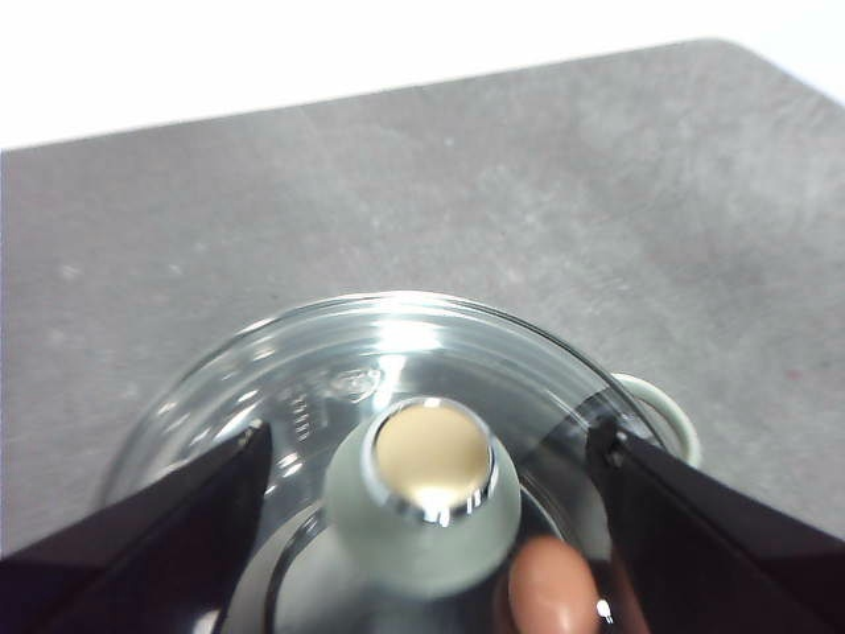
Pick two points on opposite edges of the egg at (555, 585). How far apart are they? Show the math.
Physical size ≈ 4.0 cm
Edge pixels: (508, 585), (594, 585)
Size in pixels = 594 - 508 = 86 px
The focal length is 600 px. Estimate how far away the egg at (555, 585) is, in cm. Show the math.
Depth = focal length · physical size / size in pixels = 600 · 4.0 / 86 = 27.9 cm
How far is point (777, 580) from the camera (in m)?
0.073
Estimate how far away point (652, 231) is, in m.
0.590
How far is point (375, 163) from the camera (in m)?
0.627
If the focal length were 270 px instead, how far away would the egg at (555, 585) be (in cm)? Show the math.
Depth = focal length · physical size / size in pixels = 270 · 4.0 / 86 = 12.6 cm
